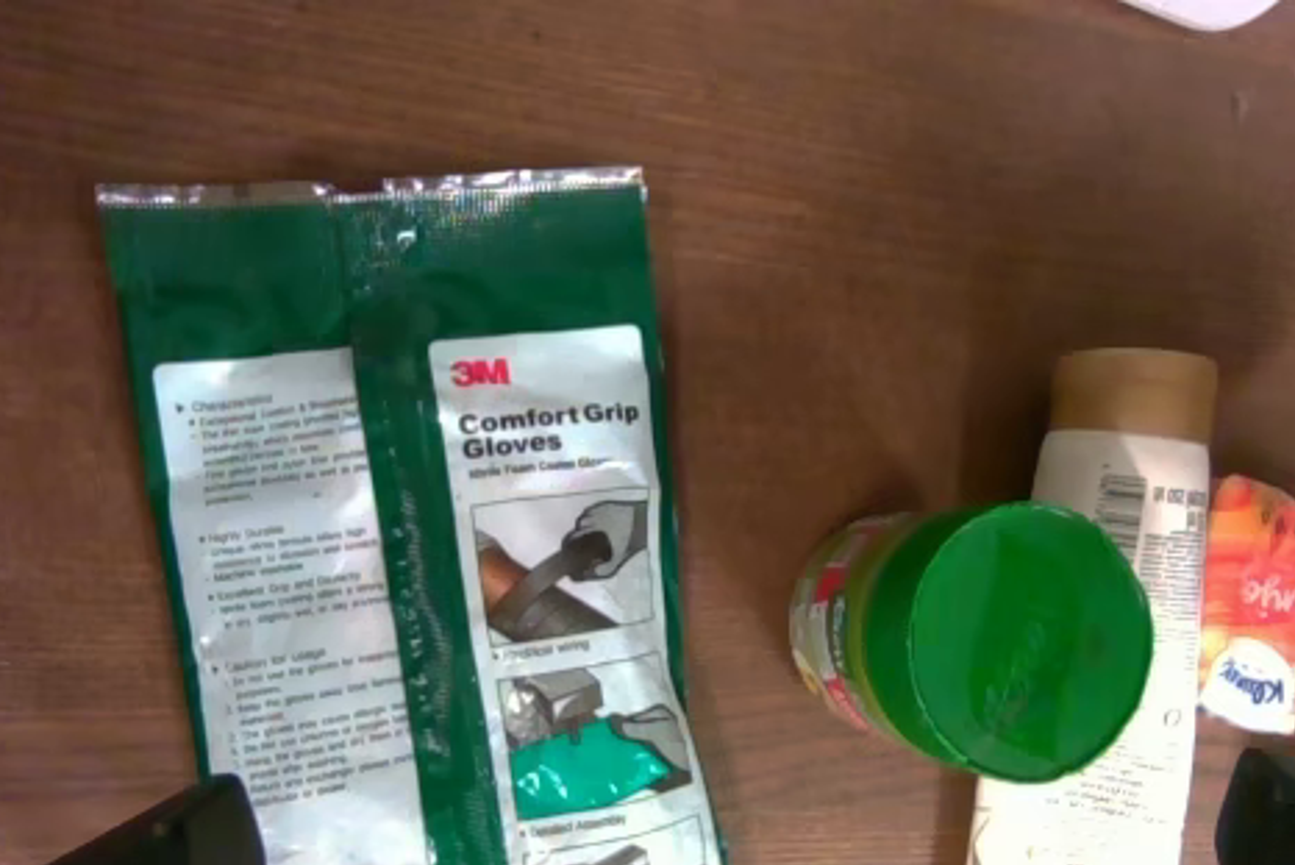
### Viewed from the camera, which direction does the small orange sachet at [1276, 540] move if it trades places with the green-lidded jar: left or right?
left

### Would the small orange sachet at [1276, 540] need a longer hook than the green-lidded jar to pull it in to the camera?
yes

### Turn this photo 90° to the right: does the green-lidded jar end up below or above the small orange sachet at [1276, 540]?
above

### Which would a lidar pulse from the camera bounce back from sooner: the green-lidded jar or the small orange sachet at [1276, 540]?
the green-lidded jar

